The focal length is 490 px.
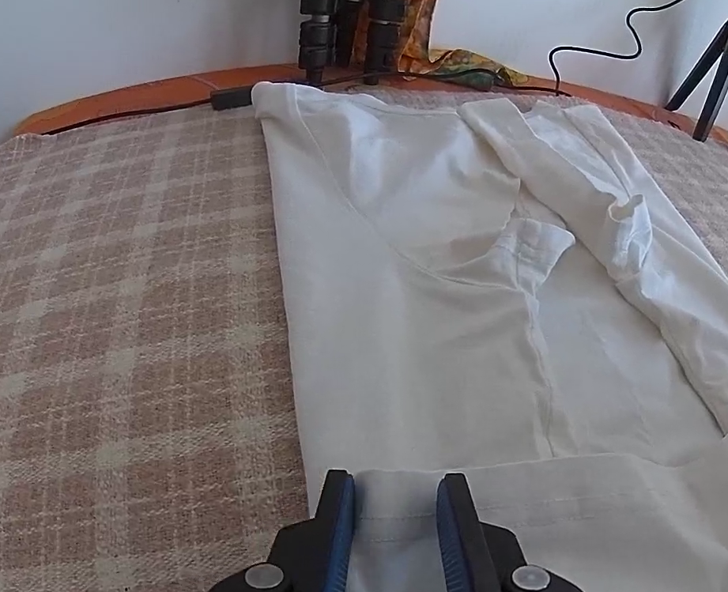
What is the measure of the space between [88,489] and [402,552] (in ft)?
0.329

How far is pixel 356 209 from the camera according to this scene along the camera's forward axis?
21.6cm

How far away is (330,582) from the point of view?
0.246ft

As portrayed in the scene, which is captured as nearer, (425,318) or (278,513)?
(278,513)

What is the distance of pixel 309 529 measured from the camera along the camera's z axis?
0.305 ft

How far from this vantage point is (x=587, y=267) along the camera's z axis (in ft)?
0.683

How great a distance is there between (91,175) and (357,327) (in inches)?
7.85

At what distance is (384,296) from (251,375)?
5.6cm

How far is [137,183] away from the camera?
244 mm

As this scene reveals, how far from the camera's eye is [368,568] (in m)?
0.113

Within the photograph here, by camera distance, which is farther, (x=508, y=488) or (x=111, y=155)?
(x=111, y=155)

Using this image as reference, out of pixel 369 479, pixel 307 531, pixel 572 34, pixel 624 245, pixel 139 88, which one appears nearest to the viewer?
pixel 307 531

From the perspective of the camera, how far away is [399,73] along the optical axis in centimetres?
36.2

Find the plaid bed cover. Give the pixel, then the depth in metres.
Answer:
(67, 324), 0.174 metres

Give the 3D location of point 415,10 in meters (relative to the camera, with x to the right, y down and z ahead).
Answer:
(0.037, -0.226, 0.334)

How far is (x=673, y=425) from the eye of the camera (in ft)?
0.495

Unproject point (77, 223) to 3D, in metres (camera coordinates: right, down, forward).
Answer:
(-0.149, -0.042, 0.220)

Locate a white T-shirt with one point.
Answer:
(462, 300)

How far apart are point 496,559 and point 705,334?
0.157 m
